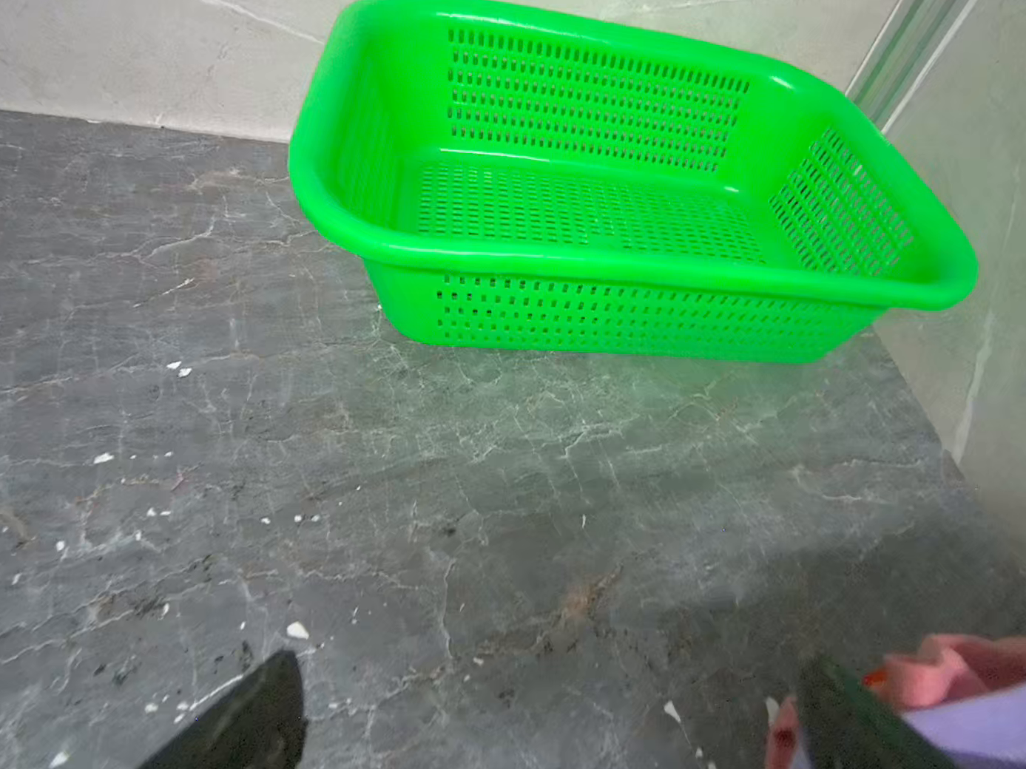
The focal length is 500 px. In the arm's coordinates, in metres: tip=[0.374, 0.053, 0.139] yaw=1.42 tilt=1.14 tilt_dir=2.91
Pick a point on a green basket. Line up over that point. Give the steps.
Green basket: at (581, 184)
Spot straight below the gripper: (492, 743)
Error right in the picture ≈ 0.046 m
Error up in the picture ≈ 0.365 m
Picture right, in the arm's axes = (cos(yaw), sin(yaw)) = (cos(1.42), sin(1.42)) = (0.150, 0.989)
Picture up, in the arm's axes = (-sin(yaw), cos(yaw)) = (-0.989, 0.150)
Move = error right × picture right + error up × picture up = 0.046 × (0.150, 0.989) + 0.365 × (-0.989, 0.150) = (-0.354, 0.100) m
Target = tip + move = (0.374, 0.053) + (-0.354, 0.100) = (0.020, 0.153) m
Length of the move = √((-0.354)² + 0.100²) = 0.368 m
Lined up already (within 0.02 m)? 0.368 ≥ 0.02, so no
